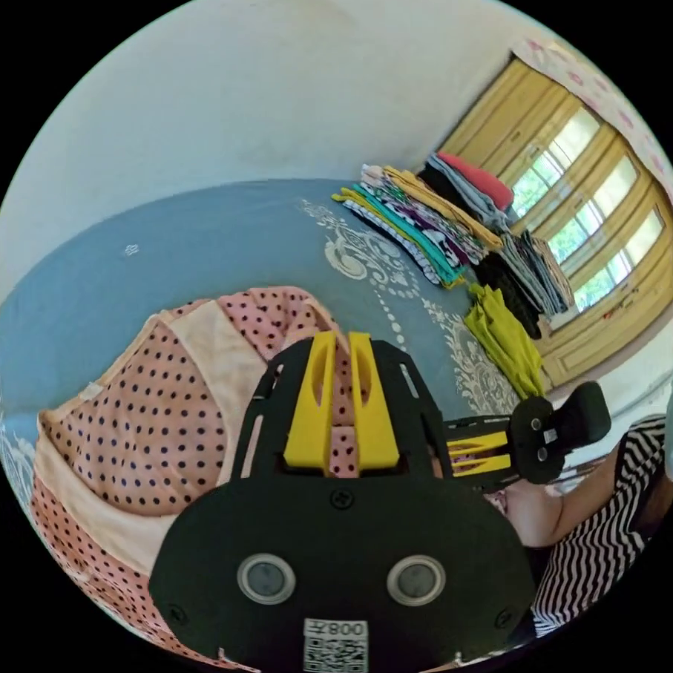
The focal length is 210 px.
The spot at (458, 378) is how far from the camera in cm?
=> 33.9cm, roughly.
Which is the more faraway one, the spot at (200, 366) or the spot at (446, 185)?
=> The spot at (446, 185) is deeper.
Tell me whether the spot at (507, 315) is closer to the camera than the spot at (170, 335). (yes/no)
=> no
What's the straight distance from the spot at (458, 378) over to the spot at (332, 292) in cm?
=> About 27.1cm.
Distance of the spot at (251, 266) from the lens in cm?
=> The spot at (251, 266) sits about 27.5cm away.
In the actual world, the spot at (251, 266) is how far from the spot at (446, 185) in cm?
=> About 83.9cm, straight-line.
